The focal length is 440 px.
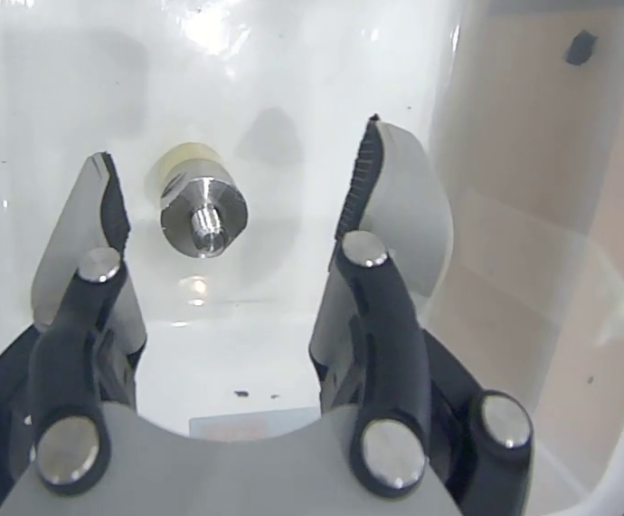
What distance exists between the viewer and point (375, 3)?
0.152 metres

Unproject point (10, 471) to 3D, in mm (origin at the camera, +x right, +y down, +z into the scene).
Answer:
(-46, 33, 67)

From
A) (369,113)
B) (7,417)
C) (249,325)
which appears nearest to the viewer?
(7,417)

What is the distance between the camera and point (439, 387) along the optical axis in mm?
84

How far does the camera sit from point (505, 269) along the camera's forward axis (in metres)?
0.168

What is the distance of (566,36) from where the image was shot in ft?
0.426

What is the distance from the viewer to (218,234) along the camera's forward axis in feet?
0.391

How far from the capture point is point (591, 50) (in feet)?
0.405

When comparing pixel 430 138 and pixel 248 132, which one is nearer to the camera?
pixel 248 132

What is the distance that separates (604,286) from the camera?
0.443 ft

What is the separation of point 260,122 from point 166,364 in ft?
0.363

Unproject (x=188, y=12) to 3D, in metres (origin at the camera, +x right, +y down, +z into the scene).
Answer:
(-0.043, -0.084, 0.132)

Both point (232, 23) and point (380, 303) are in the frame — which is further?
point (232, 23)

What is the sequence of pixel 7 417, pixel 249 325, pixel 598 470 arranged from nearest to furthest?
pixel 7 417 < pixel 598 470 < pixel 249 325

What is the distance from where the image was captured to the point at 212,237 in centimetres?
11.9

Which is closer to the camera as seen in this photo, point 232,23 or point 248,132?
point 232,23

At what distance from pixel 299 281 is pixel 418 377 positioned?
12.3 centimetres

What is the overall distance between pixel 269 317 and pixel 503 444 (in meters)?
0.133

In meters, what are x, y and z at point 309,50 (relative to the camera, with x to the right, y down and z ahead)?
(-0.001, -0.077, 0.153)

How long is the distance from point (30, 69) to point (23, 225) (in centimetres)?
5.7

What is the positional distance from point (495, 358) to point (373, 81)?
114 millimetres

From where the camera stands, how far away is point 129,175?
0.499ft

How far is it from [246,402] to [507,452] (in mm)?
156
